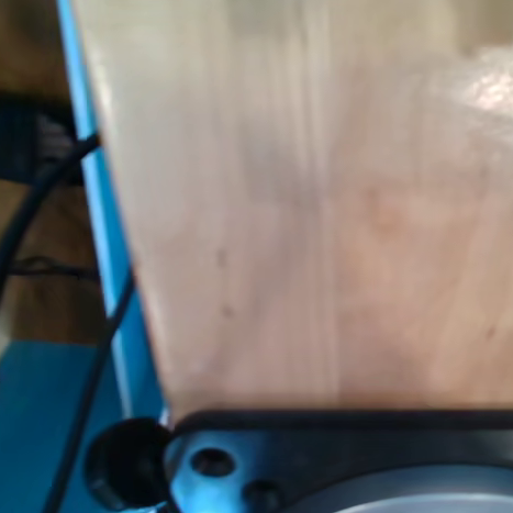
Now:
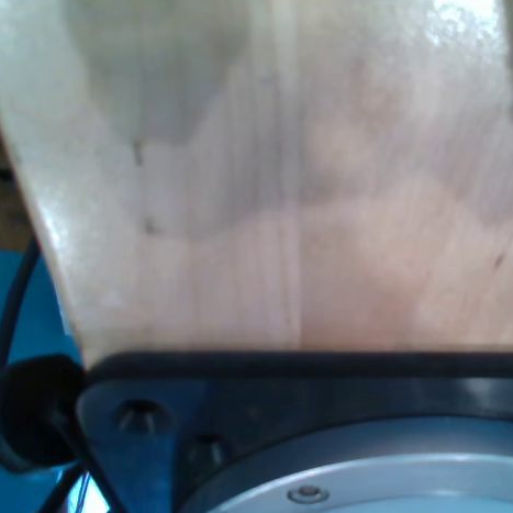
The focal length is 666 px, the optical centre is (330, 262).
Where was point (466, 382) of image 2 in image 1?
[478, 435]
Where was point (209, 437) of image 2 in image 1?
[266, 485]
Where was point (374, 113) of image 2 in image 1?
[386, 226]
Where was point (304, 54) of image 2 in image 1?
[335, 189]
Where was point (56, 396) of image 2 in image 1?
[147, 449]
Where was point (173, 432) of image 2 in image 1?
[239, 478]
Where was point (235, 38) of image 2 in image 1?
[288, 181]
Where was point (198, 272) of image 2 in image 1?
[260, 345]
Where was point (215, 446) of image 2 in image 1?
[271, 493]
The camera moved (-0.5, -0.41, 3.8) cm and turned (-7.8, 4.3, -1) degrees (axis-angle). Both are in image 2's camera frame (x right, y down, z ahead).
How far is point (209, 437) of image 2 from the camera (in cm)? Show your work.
In image 1: (266, 485)
Lens distortion: small
Corrected for the turn = (266, 485) rotated by (7.8, -4.3, 1) degrees = (215, 388)
Disparity in y = 388 − 437 = -49 px
Pixels from centre = 388 − 262 = 126 px
Depth = (focal length × move down − pixels from centre × move ahead) ÷ disparity = (666 × (-0.41) − 126 × 3.8) ÷ (-49) = (-273.06 − 478.8) ÷ (-49) = -751.86 ÷ (-49) = 15.3 cm
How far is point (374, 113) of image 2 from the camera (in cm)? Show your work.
In image 1: (386, 226)
Lens distortion: small
Corrected for the turn = (386, 226) rotated by (7.8, -4.3, 1) degrees = (338, 135)
Disparity in x = 338 − 374 = -36 px
Pixels from centre = 338 − 330 = 8 px
Depth = (focal length × move right − pixels from centre × move ahead) ÷ disparity = (666 × (-0.5) − 8 × 3.8) ÷ (-36) = (-333 − 30.4) ÷ (-36) = -363.4 ÷ (-36) = 10.1 cm
